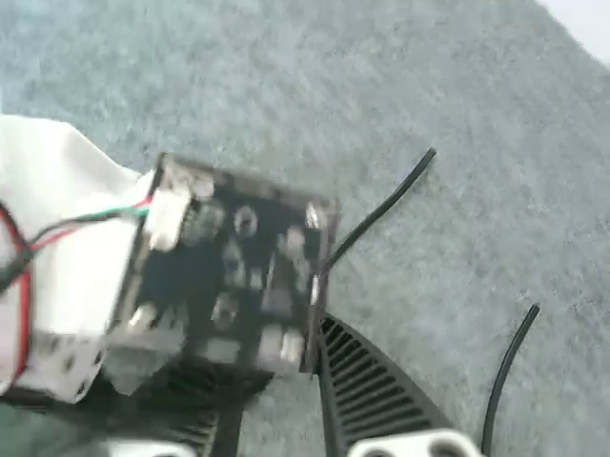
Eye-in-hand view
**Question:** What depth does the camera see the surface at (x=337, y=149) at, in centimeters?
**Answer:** Roughly 27.7 cm.

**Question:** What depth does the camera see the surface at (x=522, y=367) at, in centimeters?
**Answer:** Roughly 25.3 cm.

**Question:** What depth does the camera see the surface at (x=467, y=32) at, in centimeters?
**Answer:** Roughly 33.5 cm.

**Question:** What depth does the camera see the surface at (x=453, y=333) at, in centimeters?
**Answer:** Roughly 25.0 cm.

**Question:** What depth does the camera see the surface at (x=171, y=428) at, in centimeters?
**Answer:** Roughly 7.8 cm.

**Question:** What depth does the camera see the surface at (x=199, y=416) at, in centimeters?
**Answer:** Roughly 8.3 cm.

